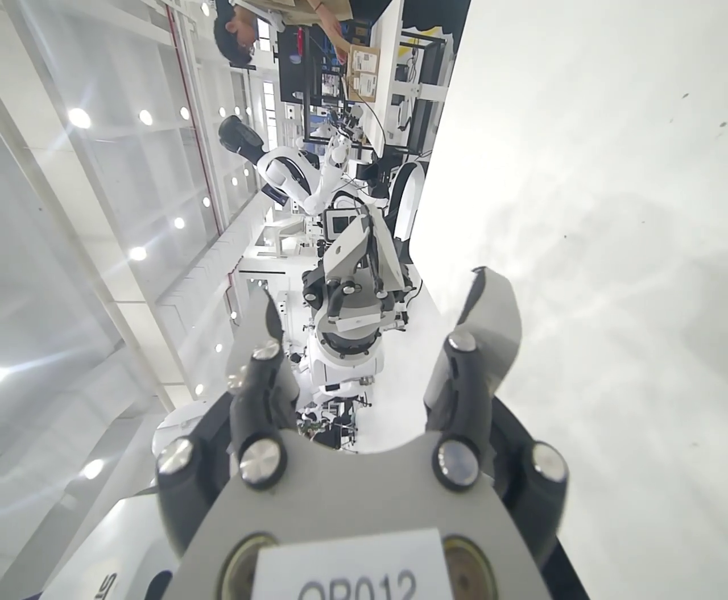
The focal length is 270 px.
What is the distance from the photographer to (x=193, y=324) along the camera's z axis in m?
4.625

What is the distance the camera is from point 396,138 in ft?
8.727

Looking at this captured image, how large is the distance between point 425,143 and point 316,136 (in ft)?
3.165

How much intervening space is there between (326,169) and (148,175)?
4101 mm

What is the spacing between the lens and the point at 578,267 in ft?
0.638

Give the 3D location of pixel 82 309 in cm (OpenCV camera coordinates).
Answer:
(-373.6, 29.8, 327.4)

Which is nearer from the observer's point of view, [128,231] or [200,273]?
[128,231]

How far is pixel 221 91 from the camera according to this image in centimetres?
483.6

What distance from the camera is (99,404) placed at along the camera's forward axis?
3.470 m

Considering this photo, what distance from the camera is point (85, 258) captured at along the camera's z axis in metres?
3.284

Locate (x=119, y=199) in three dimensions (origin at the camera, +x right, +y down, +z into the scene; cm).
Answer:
(-341.8, -119.5, 344.7)

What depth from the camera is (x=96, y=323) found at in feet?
11.372

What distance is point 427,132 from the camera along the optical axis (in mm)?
2052

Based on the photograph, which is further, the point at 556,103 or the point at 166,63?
the point at 166,63

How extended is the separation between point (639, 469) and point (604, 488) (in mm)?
31

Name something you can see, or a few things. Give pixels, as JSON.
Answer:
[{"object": "white sticker", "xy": [355, 562]}]

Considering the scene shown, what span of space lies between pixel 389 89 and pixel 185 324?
497.2cm

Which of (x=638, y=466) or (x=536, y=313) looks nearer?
(x=638, y=466)
